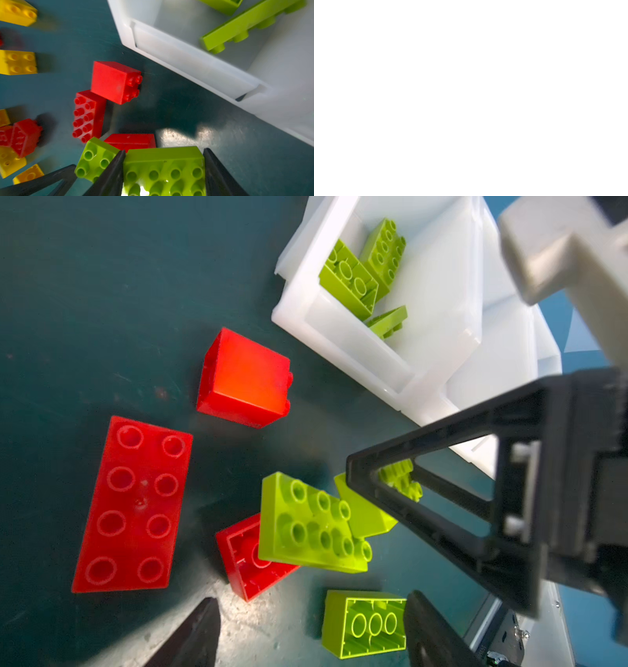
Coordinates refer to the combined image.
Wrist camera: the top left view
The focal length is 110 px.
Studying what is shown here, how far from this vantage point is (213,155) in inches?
3.34

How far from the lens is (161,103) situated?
5.38 inches

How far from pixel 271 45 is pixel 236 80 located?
0.154 ft

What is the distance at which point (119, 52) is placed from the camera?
0.137 m

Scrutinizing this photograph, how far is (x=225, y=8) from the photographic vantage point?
0.281 feet

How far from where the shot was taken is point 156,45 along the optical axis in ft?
0.273

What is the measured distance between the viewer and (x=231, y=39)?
8.2cm

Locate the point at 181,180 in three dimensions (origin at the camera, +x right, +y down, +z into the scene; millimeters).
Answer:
(18, 56, 87)

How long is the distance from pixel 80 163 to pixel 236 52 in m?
0.169

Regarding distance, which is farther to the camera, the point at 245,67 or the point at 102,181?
the point at 245,67

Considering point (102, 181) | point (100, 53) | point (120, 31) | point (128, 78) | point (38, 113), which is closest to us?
point (102, 181)

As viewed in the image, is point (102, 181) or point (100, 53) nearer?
point (102, 181)

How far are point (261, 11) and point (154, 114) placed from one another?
0.406 ft

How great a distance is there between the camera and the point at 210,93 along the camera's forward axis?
0.118m

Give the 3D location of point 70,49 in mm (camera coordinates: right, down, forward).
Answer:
(-120, -64, 158)

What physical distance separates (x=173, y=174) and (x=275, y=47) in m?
0.112

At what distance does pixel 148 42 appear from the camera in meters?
0.084

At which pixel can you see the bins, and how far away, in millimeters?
(190, 67), 82 millimeters
